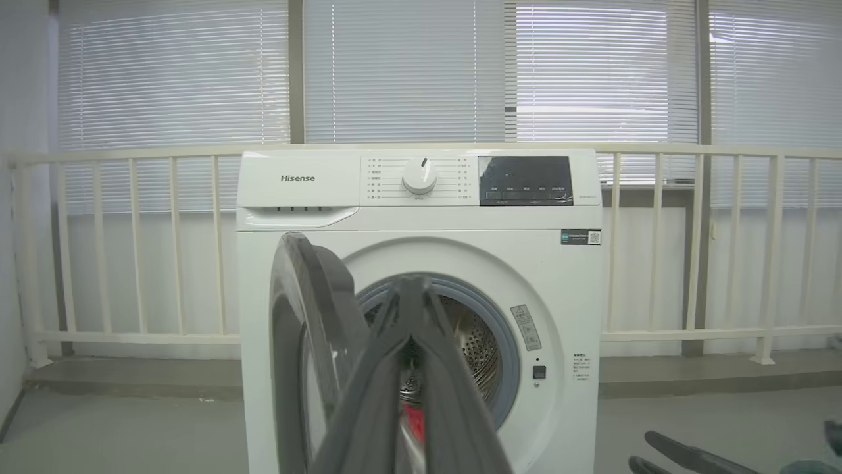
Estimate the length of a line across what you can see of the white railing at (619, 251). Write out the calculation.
Actual size ≈ 73.6 cm
Edge pixels: (619, 341), (621, 143)
Size in the image = √((621 - 619)² + (341 - 143)²) = 198 px
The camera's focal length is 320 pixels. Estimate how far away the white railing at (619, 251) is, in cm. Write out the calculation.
Distance = focal length × actual size / size in the image = 320 × 73.6 / 198 = 118.9 cm
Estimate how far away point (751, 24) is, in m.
1.15
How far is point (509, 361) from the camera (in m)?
0.50
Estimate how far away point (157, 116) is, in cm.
119.4
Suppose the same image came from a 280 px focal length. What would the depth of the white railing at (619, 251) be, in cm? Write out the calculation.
Distance = focal length × actual size / size in the image = 280 × 73.6 / 198 = 104.1 cm
